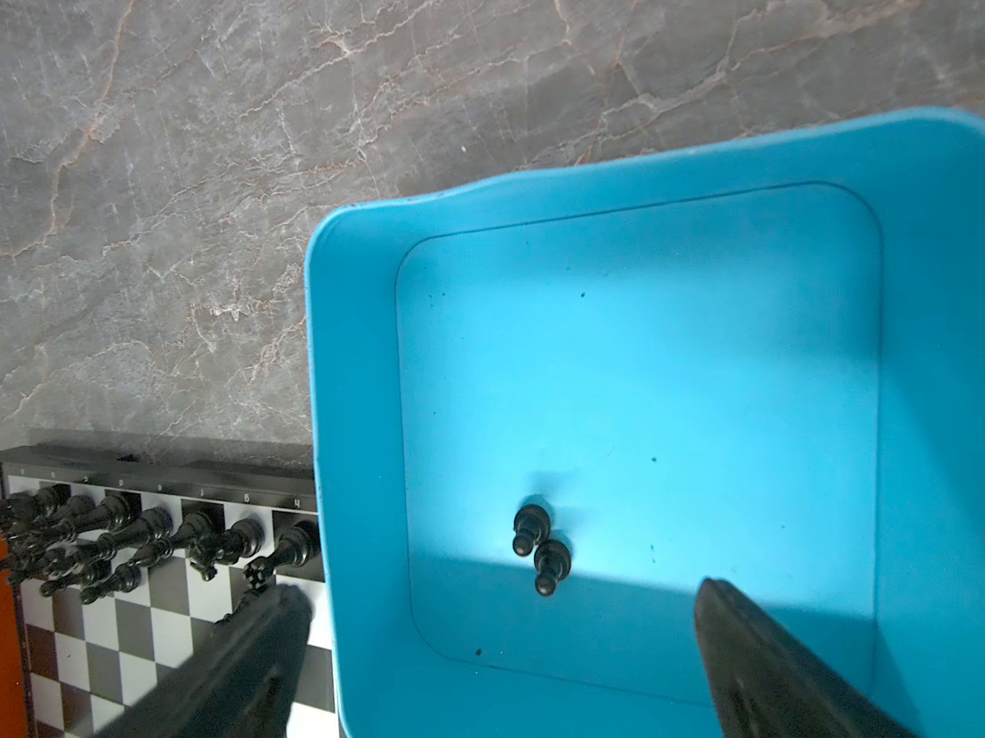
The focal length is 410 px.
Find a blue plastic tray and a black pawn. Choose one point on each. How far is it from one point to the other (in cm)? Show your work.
Blue plastic tray: at (711, 344), depth ≈ 15.4 cm
Black pawn: at (530, 524), depth ≈ 17.0 cm
Difference in the image plane ≈ 9.5 cm
Depth difference = 17.0 − 15.4 = 1.6 cm
Total distance = √(difference in the image plane² + depth difference²) = √(9.5² + 1.6²) = 9.6 cm
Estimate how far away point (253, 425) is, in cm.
22.8
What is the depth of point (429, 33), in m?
0.182
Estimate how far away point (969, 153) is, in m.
0.089
